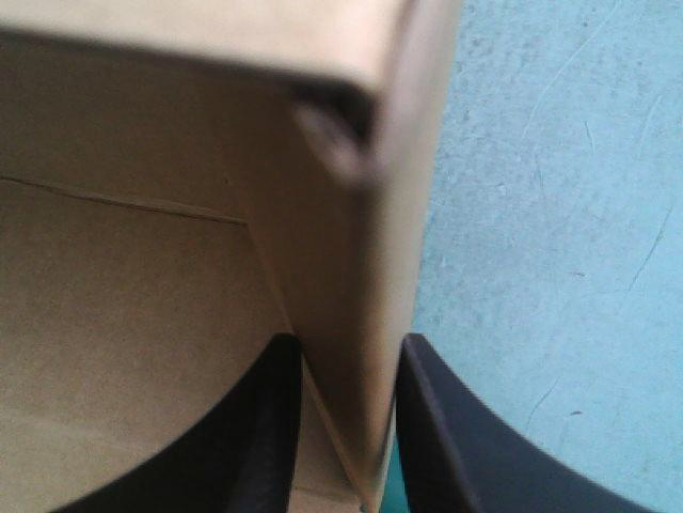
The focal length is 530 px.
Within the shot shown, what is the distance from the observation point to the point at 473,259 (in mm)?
231

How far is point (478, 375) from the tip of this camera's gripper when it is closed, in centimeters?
11.5

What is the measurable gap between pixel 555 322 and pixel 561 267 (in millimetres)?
24

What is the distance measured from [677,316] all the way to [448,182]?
108 mm

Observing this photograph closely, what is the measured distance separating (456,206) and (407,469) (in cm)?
14.9

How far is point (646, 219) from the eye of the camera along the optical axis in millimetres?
230

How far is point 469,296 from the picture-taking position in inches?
8.95

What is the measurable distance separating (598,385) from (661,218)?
0.08m

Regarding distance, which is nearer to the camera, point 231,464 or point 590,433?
point 231,464

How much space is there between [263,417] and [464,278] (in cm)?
16.1

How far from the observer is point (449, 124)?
248mm

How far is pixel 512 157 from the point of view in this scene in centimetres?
24.1

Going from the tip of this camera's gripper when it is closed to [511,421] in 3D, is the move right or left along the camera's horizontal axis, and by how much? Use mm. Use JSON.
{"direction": "right", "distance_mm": 68}

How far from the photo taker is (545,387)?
216 mm

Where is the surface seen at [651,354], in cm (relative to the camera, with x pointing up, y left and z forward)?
(-5.0, -12.6, 21.6)

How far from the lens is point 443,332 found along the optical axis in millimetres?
224

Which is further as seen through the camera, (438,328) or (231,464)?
(438,328)

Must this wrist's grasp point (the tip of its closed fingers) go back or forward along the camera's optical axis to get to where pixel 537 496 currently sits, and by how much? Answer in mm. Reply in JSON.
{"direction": "back", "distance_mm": 60}

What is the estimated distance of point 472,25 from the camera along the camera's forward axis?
0.26m

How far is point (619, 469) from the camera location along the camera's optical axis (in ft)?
0.68

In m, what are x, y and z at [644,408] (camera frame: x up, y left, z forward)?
(-0.070, -0.120, 0.211)

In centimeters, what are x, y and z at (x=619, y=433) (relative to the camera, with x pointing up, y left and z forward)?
(-7.9, -11.0, 20.9)

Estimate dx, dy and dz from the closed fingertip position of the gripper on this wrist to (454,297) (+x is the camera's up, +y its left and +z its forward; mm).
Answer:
(4, -48, 105)

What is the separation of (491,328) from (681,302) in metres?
0.08
